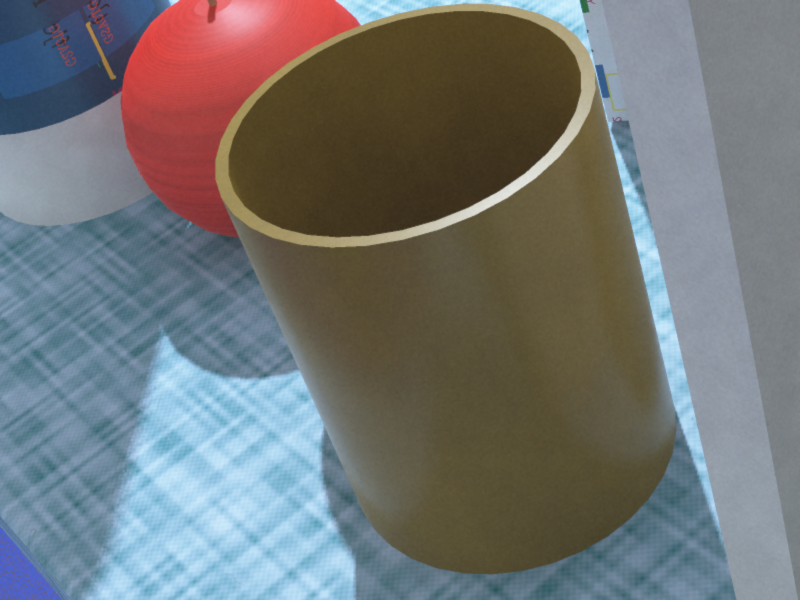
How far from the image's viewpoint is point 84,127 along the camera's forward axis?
1.695ft

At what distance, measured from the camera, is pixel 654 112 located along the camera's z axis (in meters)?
0.246

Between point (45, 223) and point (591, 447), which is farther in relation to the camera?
point (45, 223)

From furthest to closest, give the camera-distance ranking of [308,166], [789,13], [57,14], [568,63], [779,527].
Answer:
1. [57,14]
2. [308,166]
3. [568,63]
4. [779,527]
5. [789,13]

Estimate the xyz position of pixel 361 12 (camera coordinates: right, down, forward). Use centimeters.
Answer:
(-1.5, -10.9, 59.2)

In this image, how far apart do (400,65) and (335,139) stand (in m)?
0.024

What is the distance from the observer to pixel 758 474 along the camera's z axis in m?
0.295

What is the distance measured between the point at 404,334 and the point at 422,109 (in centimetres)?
8.2

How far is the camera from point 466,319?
1.057 feet

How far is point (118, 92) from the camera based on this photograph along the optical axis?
51.7cm

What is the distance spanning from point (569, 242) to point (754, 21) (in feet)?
0.305

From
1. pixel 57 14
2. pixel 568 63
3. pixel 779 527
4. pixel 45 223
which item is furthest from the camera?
pixel 45 223

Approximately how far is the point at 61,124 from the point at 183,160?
0.076 metres

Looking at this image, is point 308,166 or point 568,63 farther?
point 308,166

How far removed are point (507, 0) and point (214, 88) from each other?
15.9 centimetres

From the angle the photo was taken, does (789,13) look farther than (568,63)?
No

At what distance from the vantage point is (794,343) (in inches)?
11.06

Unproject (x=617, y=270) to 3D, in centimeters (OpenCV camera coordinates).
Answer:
(4.8, -0.7, 34.4)

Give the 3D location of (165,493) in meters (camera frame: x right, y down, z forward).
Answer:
(-0.065, 0.053, 0.429)

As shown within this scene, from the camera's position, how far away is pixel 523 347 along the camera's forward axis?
33.1cm

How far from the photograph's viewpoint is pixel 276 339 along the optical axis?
46.4cm

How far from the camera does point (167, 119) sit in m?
0.456

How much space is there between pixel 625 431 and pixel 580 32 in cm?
21.6
